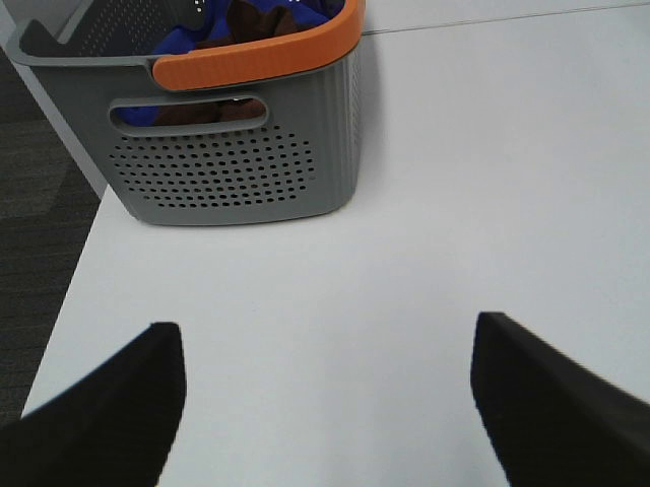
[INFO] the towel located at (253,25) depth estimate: 53.7cm
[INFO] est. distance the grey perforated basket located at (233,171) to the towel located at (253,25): 20.3cm
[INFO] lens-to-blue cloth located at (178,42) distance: 63.8cm
